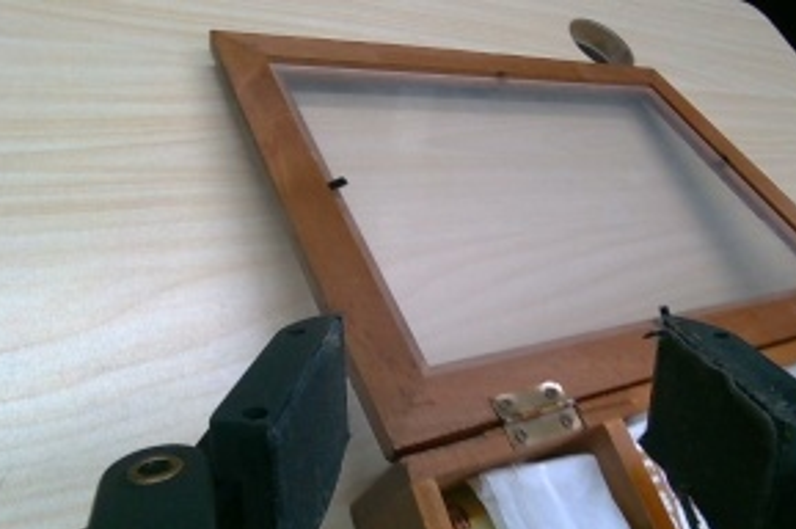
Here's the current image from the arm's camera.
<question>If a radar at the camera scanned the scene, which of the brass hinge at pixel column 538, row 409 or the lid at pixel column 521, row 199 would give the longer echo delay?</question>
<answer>The lid.</answer>
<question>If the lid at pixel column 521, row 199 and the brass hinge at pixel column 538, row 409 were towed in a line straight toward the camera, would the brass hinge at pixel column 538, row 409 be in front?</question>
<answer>Yes.</answer>
